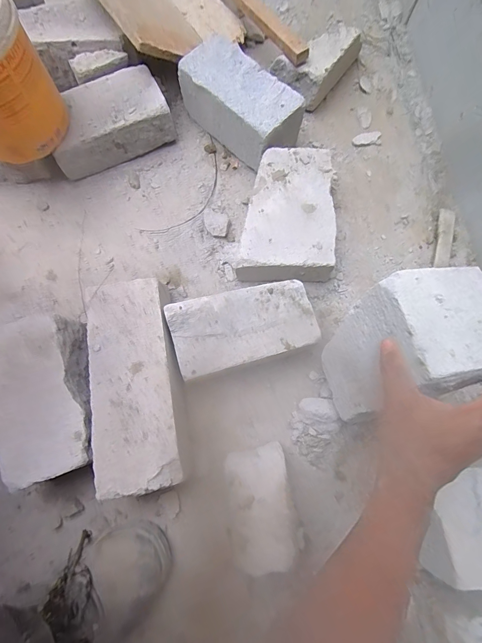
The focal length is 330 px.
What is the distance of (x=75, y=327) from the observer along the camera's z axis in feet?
1.555

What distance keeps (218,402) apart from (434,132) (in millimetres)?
645

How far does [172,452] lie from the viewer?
1.286 ft

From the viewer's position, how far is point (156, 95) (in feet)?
1.798

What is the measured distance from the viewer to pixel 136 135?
564 mm

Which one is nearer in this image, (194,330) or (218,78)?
(194,330)

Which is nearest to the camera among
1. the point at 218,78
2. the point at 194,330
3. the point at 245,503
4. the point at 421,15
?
the point at 245,503

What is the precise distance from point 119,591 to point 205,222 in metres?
0.527

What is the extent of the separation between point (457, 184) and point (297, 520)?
2.014 ft

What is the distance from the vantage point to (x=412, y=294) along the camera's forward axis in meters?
0.287

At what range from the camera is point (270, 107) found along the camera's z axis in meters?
0.525

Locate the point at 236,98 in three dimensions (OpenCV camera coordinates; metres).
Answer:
(-0.008, -0.355, 0.532)

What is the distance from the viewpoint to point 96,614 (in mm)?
392

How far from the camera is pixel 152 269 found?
22.10 inches

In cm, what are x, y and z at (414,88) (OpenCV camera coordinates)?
(34.8, -46.7, 66.8)

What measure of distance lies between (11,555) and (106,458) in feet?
0.729

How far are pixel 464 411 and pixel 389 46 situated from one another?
0.791m

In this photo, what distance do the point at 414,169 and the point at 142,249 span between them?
1.725ft

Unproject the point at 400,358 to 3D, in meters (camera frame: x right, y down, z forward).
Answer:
(0.133, 0.031, 0.278)

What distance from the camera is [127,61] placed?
56.5 centimetres

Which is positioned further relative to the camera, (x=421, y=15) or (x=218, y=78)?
(x=421, y=15)

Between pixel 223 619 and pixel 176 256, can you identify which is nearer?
pixel 223 619

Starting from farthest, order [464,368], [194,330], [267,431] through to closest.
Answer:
1. [267,431]
2. [194,330]
3. [464,368]
